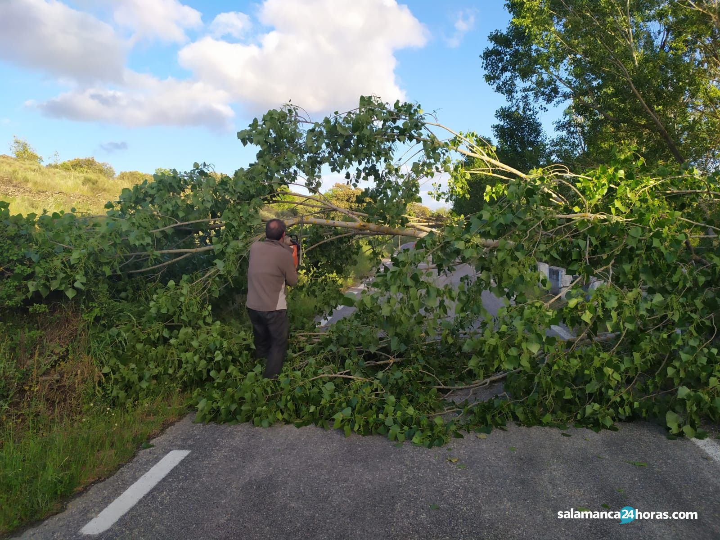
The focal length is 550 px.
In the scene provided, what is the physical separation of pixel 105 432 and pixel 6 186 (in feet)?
88.6

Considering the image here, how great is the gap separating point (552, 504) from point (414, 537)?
1009 mm

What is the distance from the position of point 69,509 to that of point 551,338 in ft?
12.9

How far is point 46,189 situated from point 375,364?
2763 centimetres

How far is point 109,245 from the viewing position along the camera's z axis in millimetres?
5953

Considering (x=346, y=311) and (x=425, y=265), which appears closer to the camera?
(x=425, y=265)

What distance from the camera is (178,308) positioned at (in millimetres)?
6094

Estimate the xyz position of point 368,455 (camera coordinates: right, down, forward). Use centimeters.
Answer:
(7, 150, 446)

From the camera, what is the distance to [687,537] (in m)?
3.17

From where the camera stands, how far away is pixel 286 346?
20.0ft

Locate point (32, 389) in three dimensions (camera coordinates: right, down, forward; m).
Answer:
(-3.13, 1.14, 5.26)

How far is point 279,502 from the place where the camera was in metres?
3.61

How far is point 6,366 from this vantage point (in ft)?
16.9

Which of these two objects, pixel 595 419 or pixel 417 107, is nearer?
pixel 595 419

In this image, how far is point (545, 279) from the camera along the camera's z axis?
16.2ft

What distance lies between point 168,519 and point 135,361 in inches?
108

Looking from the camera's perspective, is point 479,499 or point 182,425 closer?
point 479,499

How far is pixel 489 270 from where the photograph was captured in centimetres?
518

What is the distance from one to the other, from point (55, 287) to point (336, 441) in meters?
3.29

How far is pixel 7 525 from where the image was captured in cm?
334

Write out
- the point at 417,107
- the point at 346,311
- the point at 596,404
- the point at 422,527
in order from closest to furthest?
the point at 422,527 < the point at 596,404 < the point at 417,107 < the point at 346,311

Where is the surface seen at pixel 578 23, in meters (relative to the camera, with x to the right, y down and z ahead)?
(6.46, -7.27, 16.27)

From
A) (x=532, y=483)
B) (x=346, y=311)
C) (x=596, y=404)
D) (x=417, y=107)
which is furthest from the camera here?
(x=346, y=311)
